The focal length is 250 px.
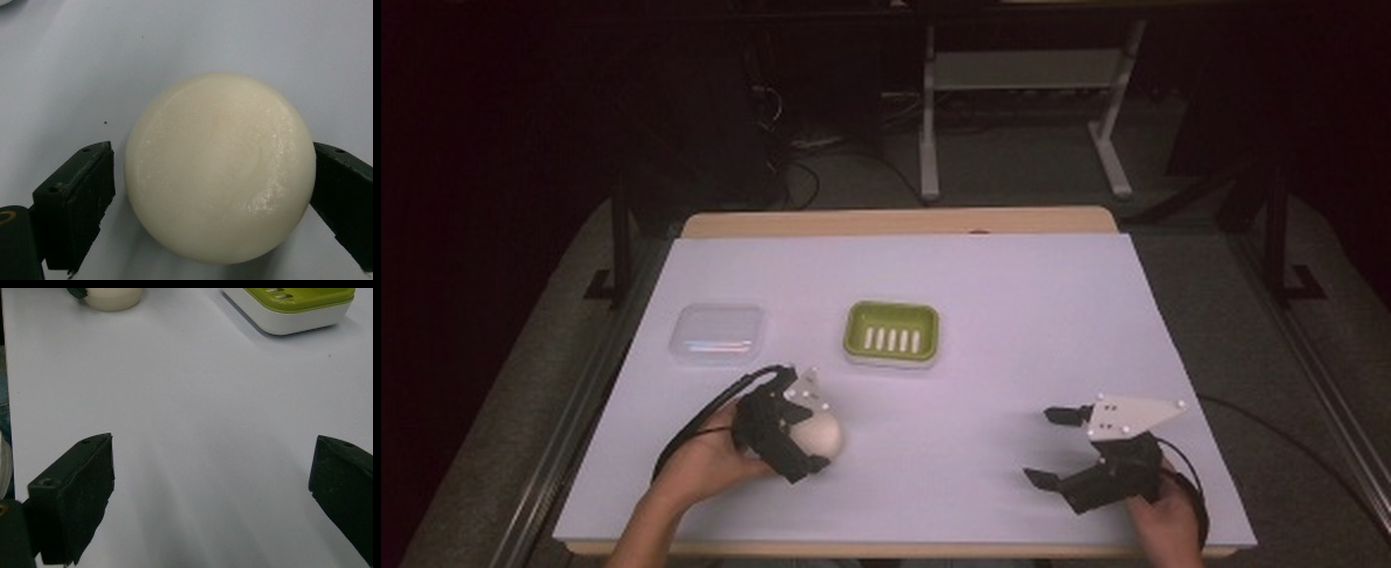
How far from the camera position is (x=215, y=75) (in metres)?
0.09

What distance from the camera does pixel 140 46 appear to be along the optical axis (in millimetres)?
128

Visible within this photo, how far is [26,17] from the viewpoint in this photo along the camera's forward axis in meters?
0.13

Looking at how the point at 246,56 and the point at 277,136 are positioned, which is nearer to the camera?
the point at 277,136

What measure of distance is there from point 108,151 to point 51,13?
0.09 meters

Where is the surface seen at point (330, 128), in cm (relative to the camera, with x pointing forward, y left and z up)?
(11.9, -6.8, 0.5)

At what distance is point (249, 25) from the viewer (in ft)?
0.42

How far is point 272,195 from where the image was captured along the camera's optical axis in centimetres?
7.9

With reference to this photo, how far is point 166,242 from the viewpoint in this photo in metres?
0.08

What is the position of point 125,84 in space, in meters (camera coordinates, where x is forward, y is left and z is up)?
(0.125, 0.030, 0.027)

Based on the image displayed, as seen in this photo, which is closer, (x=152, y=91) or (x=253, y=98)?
(x=253, y=98)

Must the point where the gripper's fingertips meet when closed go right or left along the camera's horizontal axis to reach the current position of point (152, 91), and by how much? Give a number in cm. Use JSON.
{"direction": "left", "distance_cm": 2.7}

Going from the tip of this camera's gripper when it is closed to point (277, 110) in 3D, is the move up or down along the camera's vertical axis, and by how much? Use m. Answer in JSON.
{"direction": "up", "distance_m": 0.017}

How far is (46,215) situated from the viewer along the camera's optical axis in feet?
0.21

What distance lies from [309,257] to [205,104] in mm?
86

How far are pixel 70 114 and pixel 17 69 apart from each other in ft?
0.12

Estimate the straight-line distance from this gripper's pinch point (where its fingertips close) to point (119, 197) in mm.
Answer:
45

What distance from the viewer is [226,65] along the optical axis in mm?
125

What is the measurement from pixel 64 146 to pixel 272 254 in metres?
0.11

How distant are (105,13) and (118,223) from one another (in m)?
0.10

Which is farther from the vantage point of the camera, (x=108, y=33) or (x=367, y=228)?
(x=108, y=33)

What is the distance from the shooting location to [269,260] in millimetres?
112

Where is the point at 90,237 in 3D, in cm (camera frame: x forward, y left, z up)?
(7.5, 2.9, -2.9)

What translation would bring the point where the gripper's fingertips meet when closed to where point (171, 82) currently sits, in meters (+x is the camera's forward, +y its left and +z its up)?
(0.011, 0.017, 0.036)

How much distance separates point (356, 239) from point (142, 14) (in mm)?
131
